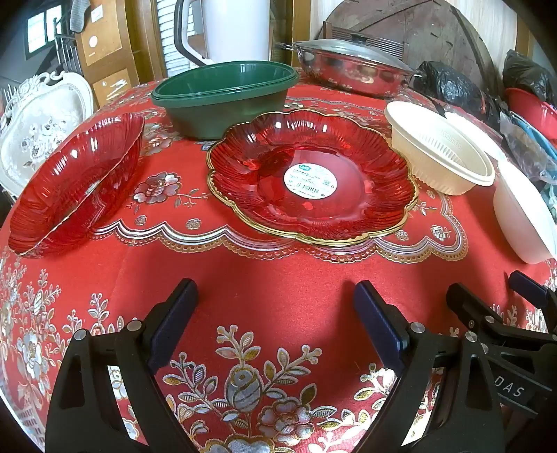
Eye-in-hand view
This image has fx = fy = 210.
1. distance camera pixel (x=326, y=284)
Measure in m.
0.121 metres
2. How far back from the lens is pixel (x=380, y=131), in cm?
23.8 centimetres
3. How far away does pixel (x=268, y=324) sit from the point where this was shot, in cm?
10.7 centimetres
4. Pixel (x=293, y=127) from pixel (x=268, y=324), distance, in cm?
17.7 centimetres
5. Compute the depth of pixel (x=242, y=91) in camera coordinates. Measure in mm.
155 millimetres
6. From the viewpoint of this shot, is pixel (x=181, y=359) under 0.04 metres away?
nope
